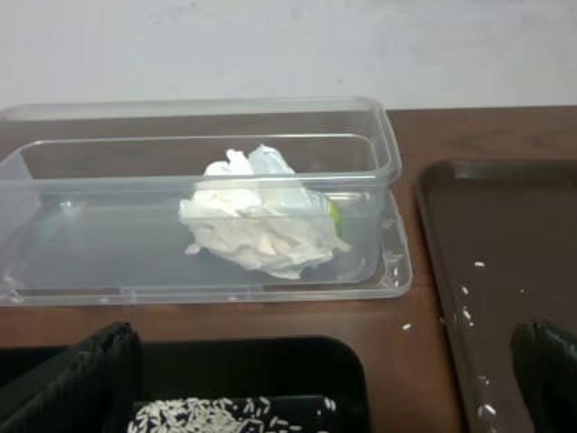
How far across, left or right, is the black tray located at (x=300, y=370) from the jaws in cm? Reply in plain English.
1.2 centimetres to the left to line up with the black tray located at (x=300, y=370).
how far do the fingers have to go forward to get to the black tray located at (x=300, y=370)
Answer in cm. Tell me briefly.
Close to 10.9 centimetres.
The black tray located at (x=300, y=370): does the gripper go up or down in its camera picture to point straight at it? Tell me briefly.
Down, in the image.
